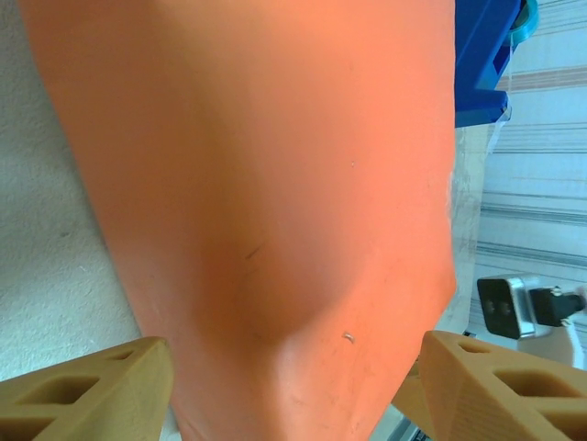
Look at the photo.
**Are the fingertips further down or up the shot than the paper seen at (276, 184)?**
down

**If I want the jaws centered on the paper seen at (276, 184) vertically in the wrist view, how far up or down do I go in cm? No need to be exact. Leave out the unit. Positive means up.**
+4

